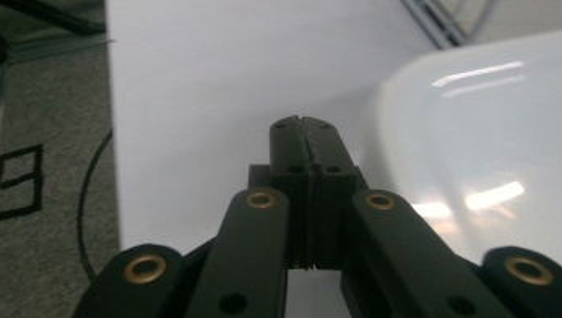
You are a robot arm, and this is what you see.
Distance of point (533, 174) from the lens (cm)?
15.1 cm.

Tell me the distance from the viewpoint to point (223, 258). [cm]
6.1 cm.

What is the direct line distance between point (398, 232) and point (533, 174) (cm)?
12.0 cm.

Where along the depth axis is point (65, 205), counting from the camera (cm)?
82.3 cm.

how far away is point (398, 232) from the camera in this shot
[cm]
6.8 cm.

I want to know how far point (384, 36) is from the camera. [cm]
19.7 cm.

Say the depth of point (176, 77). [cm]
18.3 cm.

